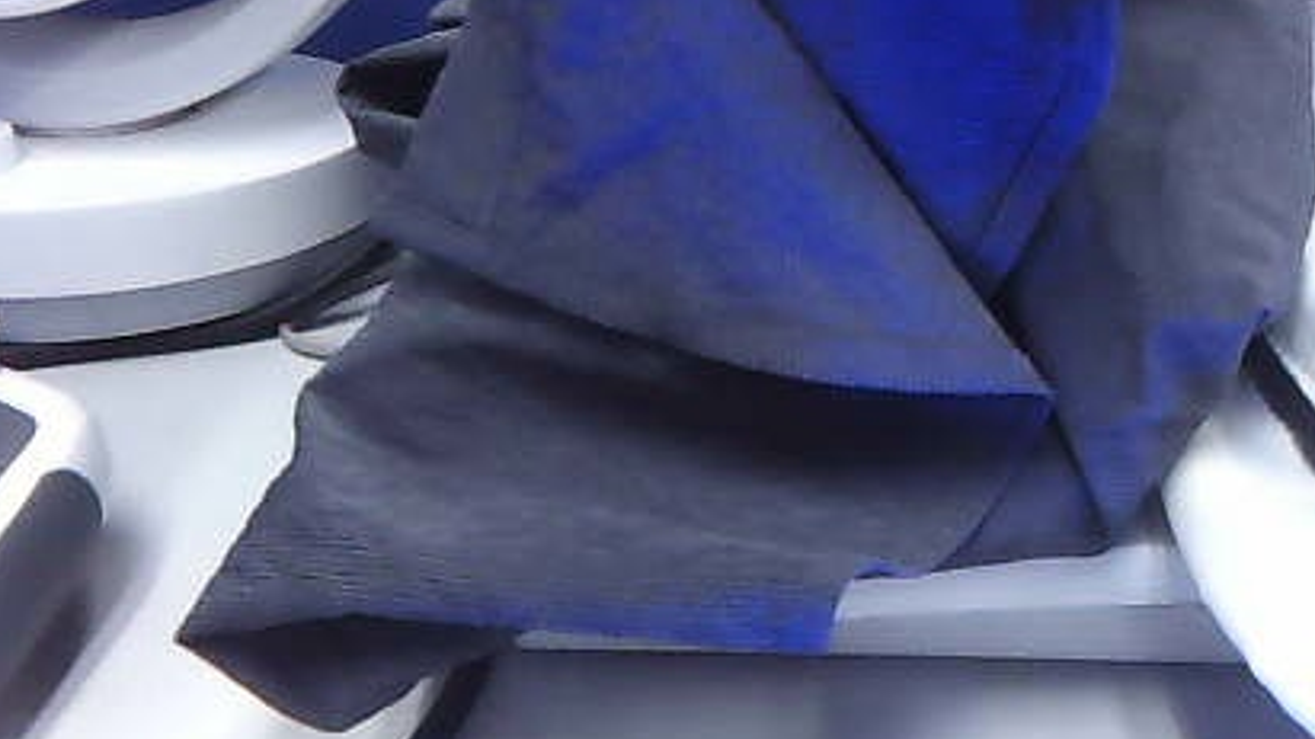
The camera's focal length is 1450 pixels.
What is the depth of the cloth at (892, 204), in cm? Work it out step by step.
Physical size ≈ 16.7 cm
Edge pixels: (458, 40), (1245, 338)
Size in pixels = √((1245 - 458)² + (338 - 40)²) = 842 px
Depth = focal length · physical size / size in pixels = 1450 · 16.7 / 842 = 28.8 cm
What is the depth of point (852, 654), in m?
0.334
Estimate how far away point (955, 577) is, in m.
0.312
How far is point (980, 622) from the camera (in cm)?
32.2
